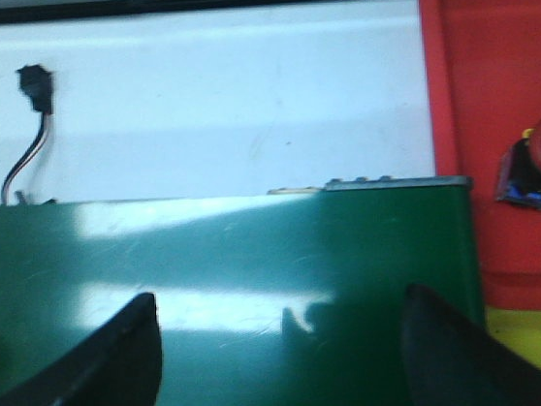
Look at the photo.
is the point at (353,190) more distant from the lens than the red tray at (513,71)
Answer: No
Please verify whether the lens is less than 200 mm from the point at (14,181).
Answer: No
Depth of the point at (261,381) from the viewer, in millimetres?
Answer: Depth: 248 mm.
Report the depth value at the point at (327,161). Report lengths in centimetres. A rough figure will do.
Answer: That's 34 cm.
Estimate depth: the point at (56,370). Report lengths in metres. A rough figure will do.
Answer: Maybe 0.08 m.
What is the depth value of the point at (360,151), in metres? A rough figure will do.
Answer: Its depth is about 0.34 m.
